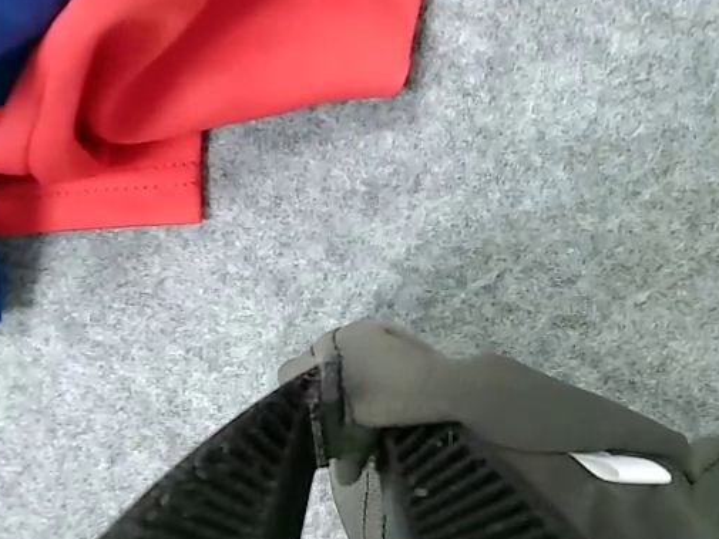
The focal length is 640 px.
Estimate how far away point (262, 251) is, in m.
0.194
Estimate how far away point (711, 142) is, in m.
0.186
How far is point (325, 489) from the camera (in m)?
0.202
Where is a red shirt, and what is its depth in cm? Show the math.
Location: (178, 41)
Edges: (13, 90), (397, 90)
Apparent size = 397 - 13 = 384 px
Physical size ~ 9.2 cm
Distance from the camera = focal length * physical size / apparent size = 640 * 9.2 / 384 = 15.3 cm
